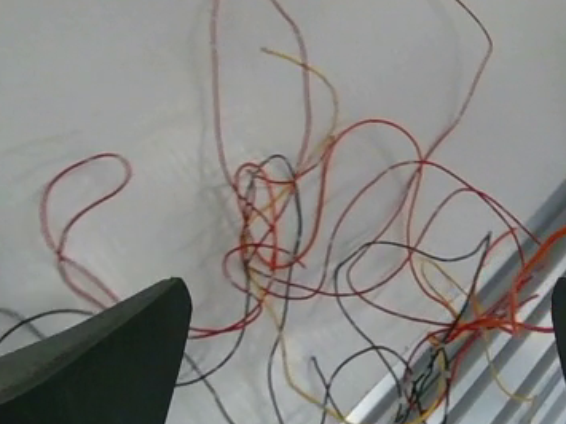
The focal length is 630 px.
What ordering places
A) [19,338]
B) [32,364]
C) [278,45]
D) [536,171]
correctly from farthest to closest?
[536,171]
[278,45]
[19,338]
[32,364]

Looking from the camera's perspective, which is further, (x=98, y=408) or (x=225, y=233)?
(x=225, y=233)

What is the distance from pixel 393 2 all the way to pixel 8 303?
0.28 m

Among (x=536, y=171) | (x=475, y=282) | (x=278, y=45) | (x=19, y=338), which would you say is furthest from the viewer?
(x=536, y=171)

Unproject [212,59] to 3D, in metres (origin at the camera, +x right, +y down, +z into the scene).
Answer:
(-0.039, -0.083, 0.348)

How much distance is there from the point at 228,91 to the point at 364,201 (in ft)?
0.33

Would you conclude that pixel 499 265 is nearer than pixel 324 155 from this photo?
No

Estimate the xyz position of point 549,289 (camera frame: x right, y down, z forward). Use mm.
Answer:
(191, 56, 432)

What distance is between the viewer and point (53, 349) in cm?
10.4

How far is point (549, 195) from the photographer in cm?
44.2

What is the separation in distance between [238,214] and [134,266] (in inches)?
2.37

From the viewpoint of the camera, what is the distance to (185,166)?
1.101 feet

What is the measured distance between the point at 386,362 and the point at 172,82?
7.94 inches

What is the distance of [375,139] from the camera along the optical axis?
1.262 ft

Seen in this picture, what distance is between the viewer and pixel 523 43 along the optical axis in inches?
17.65

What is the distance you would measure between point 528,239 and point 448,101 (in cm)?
11.6

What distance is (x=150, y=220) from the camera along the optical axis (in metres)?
0.33

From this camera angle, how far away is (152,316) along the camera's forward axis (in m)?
0.13

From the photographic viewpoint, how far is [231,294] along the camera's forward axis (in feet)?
1.11

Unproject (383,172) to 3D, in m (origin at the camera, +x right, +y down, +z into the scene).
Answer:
(0.060, -0.024, 0.385)

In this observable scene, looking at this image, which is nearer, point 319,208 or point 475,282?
point 319,208

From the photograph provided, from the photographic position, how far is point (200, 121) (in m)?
0.34

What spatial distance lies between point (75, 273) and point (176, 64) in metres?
0.12
